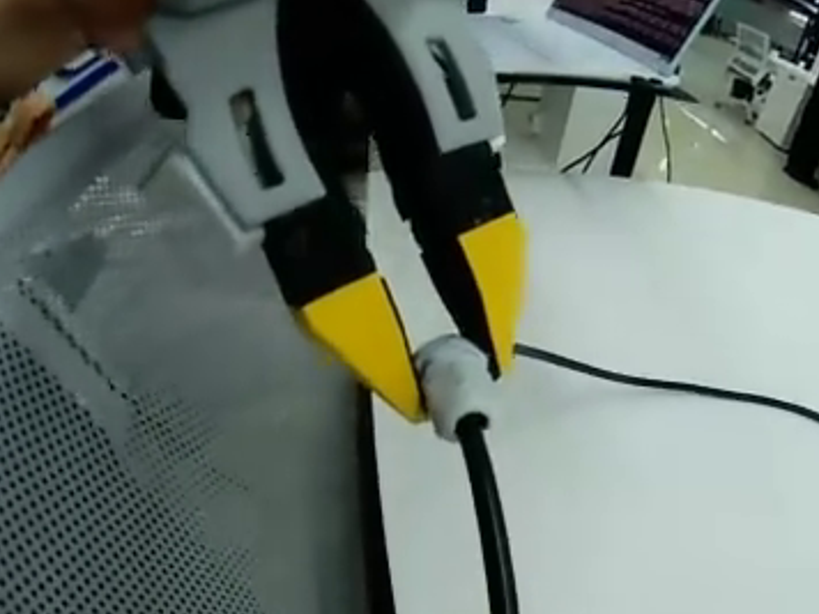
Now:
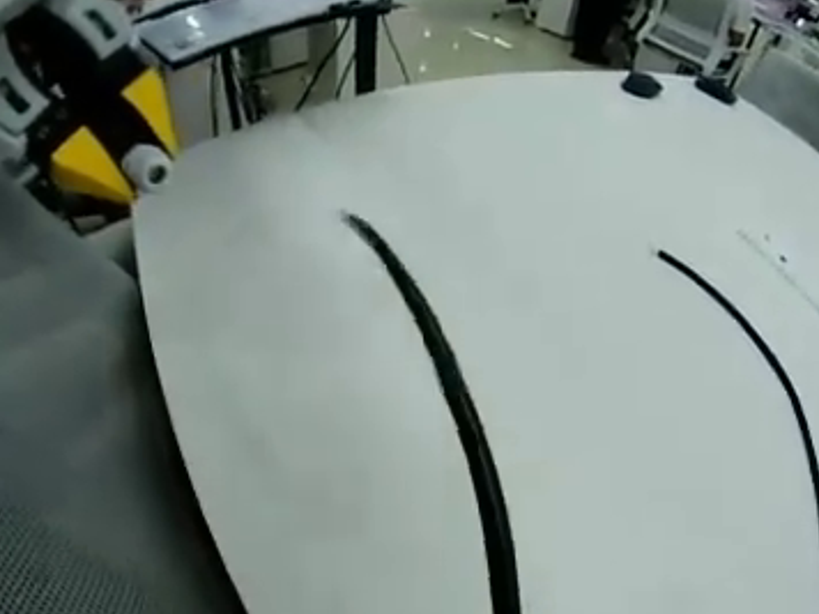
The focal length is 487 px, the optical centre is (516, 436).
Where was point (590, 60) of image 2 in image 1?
[802, 181]
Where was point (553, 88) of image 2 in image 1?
[804, 231]
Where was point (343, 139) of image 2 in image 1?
[608, 221]
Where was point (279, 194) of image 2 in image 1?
[541, 266]
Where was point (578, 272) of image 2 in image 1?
[817, 472]
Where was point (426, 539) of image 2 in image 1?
out of view
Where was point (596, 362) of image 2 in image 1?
[815, 579]
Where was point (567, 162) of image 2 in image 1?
[817, 331]
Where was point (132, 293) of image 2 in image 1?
hidden
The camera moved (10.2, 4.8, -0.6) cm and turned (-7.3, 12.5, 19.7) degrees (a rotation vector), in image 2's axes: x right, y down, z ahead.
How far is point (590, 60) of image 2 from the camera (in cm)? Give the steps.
In image 1: (802, 181)
Lens distortion: too large to triangulate
Depth ~ 252.2 cm
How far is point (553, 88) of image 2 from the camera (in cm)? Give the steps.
In image 1: (804, 231)
Lens distortion: too large to triangulate
Depth ~ 59.7 cm
